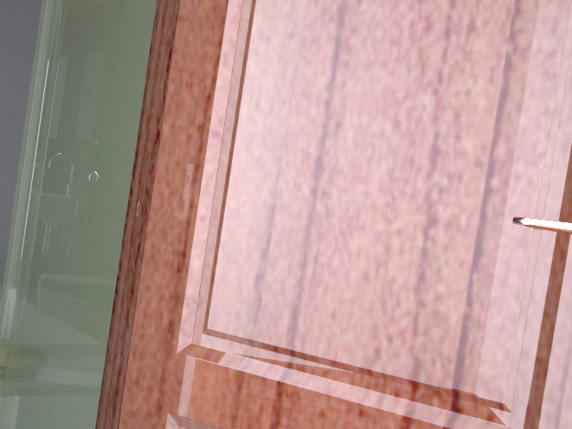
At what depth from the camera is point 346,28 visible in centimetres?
103

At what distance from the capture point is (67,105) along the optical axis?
1819mm

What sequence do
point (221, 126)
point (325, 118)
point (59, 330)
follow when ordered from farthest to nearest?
1. point (59, 330)
2. point (221, 126)
3. point (325, 118)

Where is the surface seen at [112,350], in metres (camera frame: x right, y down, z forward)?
(-0.28, 0.22, 1.24)

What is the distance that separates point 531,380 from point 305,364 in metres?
0.29

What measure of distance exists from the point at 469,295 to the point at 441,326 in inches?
2.1

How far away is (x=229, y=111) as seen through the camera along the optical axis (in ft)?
3.64

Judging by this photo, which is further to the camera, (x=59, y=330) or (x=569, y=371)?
(x=59, y=330)

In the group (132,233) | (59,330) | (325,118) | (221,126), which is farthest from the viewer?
(59,330)

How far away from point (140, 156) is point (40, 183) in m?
0.77

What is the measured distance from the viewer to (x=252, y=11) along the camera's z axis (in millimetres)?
1100

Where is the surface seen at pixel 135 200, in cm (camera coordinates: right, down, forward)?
(-24, -2, 123)

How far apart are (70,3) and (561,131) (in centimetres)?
134

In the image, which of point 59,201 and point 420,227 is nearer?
point 420,227

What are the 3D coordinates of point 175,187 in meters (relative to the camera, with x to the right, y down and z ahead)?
(-0.16, -0.04, 1.13)

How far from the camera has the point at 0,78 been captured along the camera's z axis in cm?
362

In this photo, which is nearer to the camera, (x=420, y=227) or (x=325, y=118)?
(x=420, y=227)

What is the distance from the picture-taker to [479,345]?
93 cm

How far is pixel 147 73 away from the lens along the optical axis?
4.31 ft

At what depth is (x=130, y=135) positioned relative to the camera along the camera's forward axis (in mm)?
1551

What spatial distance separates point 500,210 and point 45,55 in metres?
1.39

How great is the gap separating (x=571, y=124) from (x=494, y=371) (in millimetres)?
306

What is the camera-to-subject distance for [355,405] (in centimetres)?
99
